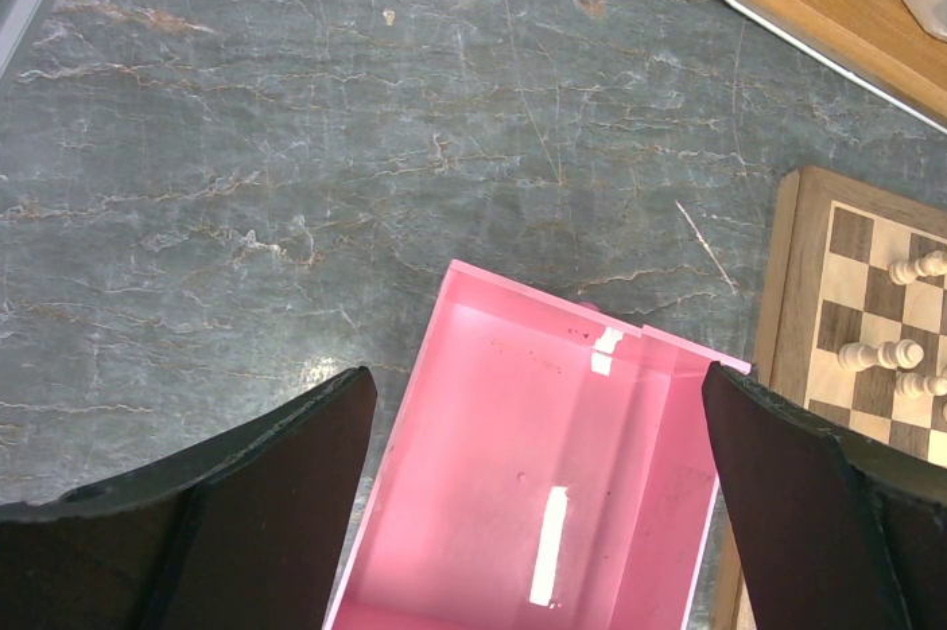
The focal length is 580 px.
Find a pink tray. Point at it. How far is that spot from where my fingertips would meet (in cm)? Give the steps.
Where the fingertips would meet: at (538, 381), depth ~ 14.9 cm
Pink tray: at (538, 518), depth ~ 31.2 cm
Ahead = object depth - fingertip depth = 31.2 - 14.9 = 16.3 cm
Right of the fingertips ~ -0.2 cm
Down from the fingertips ~ 9.5 cm
Straight-line distance = sqrt(ahead**2 + right**2 + down**2) = sqrt(16.3**2 + (-0.2)**2 + 9.5**2) = 18.9 cm
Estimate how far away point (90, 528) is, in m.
0.06
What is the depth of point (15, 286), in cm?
26.8
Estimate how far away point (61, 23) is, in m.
0.29
